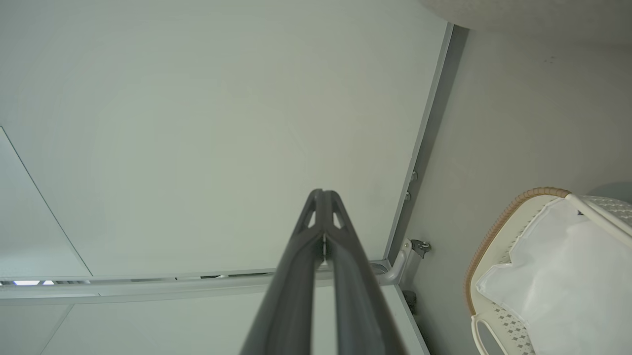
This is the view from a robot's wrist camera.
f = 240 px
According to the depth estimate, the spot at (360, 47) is 61.1 centimetres from the camera.
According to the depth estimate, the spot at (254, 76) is 62.1 centimetres from the camera.
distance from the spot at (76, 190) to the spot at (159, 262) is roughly 36.9 centimetres
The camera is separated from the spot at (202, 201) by 78.4 centimetres.
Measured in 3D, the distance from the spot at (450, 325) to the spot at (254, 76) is 91.0 centimetres.
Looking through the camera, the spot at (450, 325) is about 71.8 centimetres away.
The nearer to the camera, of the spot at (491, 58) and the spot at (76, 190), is the spot at (491, 58).
